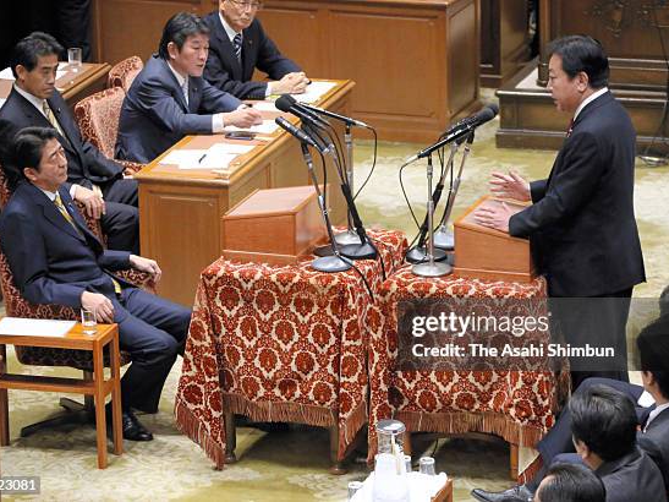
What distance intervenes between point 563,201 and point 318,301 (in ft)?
3.13

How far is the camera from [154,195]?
559 inches

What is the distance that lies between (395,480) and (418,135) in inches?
429

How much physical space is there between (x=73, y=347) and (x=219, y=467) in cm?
75

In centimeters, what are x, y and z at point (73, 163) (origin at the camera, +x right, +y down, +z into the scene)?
(-120, -40, 1476)

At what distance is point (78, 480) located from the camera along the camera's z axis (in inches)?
471

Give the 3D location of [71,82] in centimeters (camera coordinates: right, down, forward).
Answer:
(-140, -90, 1705)

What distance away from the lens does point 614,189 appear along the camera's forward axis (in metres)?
11.6

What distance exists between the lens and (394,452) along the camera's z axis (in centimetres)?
946

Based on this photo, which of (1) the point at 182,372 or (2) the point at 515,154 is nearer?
(1) the point at 182,372

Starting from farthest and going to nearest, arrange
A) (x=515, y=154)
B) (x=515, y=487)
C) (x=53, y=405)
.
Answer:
(x=515, y=154) → (x=53, y=405) → (x=515, y=487)

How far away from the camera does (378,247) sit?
39.8ft

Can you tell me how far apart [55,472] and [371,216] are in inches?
227

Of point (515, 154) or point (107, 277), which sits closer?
point (107, 277)

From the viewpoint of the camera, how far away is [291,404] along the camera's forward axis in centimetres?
1189

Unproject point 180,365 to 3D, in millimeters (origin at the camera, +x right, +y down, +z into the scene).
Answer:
(-682, 506, 14132)

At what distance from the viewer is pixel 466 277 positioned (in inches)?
456

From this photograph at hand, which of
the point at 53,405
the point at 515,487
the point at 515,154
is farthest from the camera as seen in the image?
the point at 515,154

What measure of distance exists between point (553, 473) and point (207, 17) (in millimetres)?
8576

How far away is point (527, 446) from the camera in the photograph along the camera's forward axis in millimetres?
11431

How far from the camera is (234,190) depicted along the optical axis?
14.0 metres

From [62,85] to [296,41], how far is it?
141 inches

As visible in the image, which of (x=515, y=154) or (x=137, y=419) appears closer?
(x=137, y=419)
